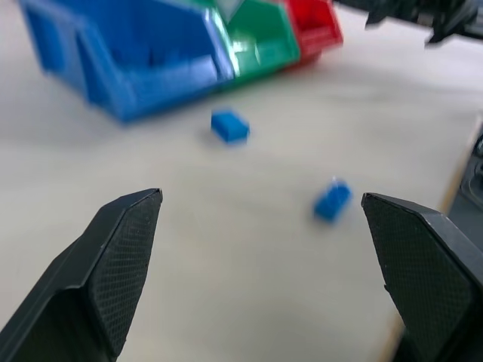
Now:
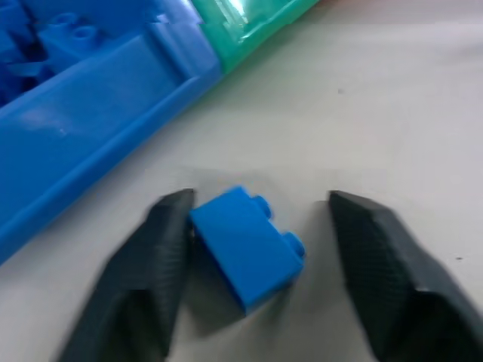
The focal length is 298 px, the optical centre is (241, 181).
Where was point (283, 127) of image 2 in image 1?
[264, 107]
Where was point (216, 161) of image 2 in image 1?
[235, 111]
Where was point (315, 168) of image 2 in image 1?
[274, 119]
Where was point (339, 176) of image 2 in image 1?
[283, 122]
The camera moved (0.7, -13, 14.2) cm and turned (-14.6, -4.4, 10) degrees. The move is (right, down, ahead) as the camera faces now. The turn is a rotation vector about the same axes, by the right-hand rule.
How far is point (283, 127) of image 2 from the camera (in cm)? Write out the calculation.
Match in image 1: (264, 107)
Lens distortion: small
Corrected for the turn = (264, 107) rotated by (14.6, 4.4, -10) degrees = (269, 13)
Disparity in y = 13 - 127 = -114 px
Pixels from centre = 13 - 181 = -168 px
Depth = (focal length * move down - pixels from centre * move ahead) / disparity = (298 * (-13) - (-168) * 14.2) / (-114) = (-3874 - (-2385.6)) / (-114) = -1488.4 / (-114) = 13.1 cm
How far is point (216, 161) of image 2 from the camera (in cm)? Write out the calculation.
Match in image 1: (235, 111)
Lens distortion: small
Corrected for the turn = (235, 111) rotated by (14.6, 4.4, -10) degrees = (238, 24)
Disparity in y = 24 - 161 = -137 px
Pixels from centre = 24 - 181 = -157 px
Depth = (focal length * move down - pixels from centre * move ahead) / disparity = (298 * (-13) - (-157) * 14.2) / (-137) = (-3874 - (-2229.4)) / (-137) = -1644.6 / (-137) = 12.0 cm
